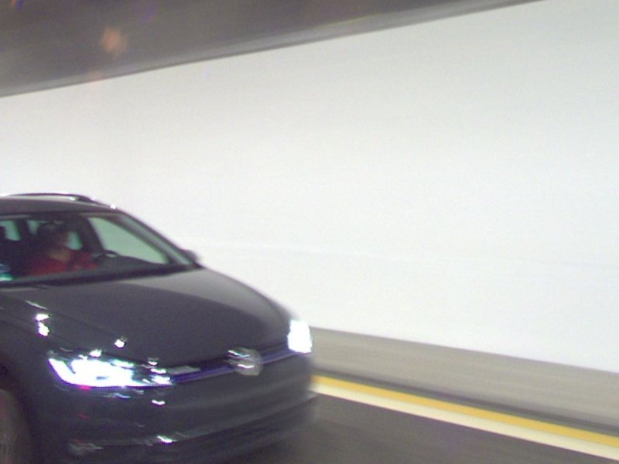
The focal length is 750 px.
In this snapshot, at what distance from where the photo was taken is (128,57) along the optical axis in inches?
390

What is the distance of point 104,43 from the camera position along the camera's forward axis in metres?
10.1

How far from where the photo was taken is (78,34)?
10.3 m

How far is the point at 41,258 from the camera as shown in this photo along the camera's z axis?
6.17m

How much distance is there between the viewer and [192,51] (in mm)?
9058

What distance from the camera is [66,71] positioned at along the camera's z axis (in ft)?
35.6

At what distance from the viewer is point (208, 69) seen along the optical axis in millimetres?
9042

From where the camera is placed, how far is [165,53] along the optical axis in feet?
30.9

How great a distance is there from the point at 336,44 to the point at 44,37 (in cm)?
522

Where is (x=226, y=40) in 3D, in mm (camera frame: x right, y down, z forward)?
(-963, -2153, 8597)

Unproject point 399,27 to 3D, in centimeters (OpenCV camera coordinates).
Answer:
(87, -191, 715)

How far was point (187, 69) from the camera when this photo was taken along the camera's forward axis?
30.4ft

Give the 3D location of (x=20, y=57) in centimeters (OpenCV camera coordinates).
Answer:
(-447, -263, 1150)
